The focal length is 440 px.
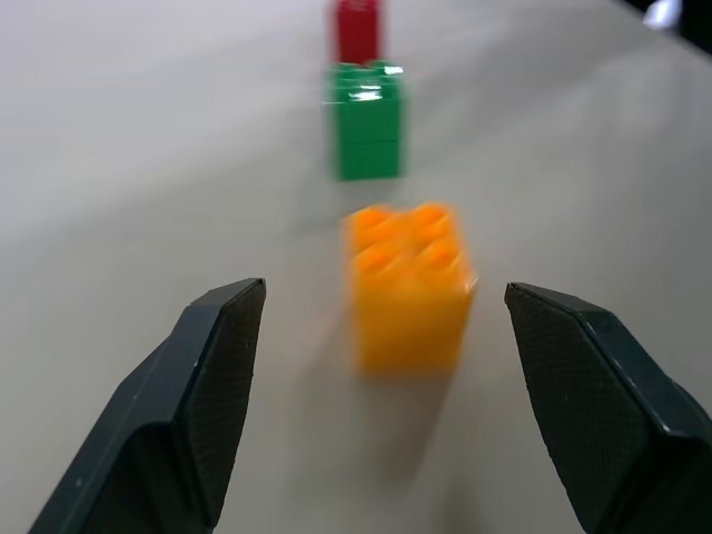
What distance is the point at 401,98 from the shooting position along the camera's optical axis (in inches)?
7.00

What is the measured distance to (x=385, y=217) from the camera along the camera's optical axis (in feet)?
0.412

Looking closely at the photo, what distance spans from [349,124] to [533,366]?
0.130 meters

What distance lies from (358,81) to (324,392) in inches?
5.15

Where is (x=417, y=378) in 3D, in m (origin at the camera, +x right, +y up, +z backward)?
(0.018, -0.031, -0.125)

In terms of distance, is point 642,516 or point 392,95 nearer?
point 642,516

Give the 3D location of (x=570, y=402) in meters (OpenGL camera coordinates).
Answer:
(0.036, -0.023, -0.074)

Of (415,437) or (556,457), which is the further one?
(415,437)

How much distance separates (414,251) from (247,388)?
0.056 metres

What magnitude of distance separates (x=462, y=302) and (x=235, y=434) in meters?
0.061

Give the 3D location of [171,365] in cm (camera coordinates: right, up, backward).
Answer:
(-2.7, -1.4, -6.5)

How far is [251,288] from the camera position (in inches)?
3.63

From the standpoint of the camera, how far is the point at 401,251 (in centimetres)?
11.6

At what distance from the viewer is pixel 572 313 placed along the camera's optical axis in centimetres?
7.5

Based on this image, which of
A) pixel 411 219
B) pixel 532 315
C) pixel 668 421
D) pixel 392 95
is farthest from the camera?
pixel 392 95

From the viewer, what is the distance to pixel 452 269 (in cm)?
11.1

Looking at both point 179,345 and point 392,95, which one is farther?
point 392,95

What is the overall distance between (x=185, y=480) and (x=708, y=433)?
0.234ft

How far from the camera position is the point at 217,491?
0.220ft

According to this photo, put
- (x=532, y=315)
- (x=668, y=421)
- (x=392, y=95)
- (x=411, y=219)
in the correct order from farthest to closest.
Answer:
(x=392, y=95), (x=411, y=219), (x=532, y=315), (x=668, y=421)

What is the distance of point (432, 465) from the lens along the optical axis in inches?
4.18

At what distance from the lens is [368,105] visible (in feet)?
0.586

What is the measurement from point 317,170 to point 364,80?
4.4 centimetres
